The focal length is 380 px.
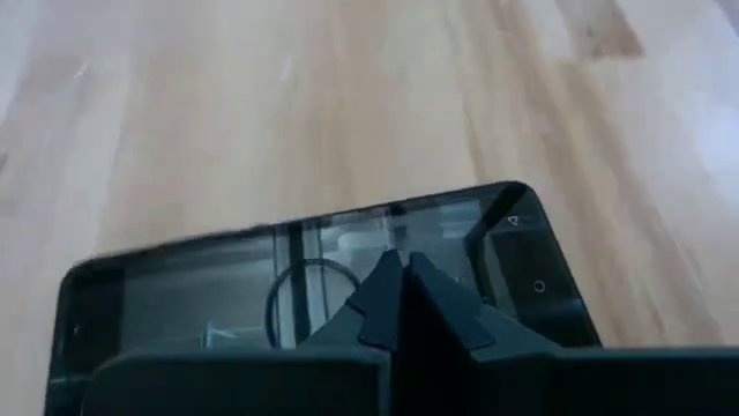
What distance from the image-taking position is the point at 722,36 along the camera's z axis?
148 millimetres

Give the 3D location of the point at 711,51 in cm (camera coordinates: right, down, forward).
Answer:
(13.3, -6.2, 14.5)

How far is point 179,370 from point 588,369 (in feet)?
0.12

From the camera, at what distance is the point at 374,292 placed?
0.08 metres

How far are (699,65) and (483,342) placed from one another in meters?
0.16

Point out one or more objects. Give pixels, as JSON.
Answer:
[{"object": "black phone", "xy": [312, 277]}]

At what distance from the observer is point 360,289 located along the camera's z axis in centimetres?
8.0

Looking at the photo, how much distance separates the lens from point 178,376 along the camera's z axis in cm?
3.4

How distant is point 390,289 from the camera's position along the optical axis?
0.265ft

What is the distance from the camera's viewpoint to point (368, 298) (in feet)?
0.25

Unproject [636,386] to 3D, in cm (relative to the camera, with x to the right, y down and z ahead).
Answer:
(2.5, 1.6, 3.5)

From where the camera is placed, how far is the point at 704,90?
0.14m

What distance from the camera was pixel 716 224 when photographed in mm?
117
